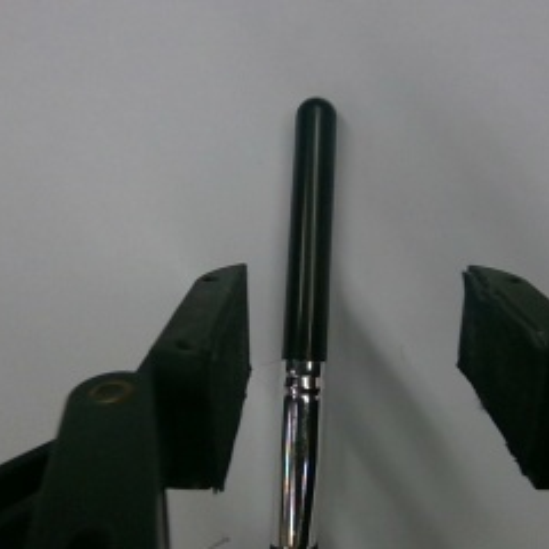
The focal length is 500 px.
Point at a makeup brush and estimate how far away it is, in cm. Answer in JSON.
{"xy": [307, 245], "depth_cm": 13.3}
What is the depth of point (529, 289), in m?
0.089
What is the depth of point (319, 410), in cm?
12.8
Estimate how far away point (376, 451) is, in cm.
13.5
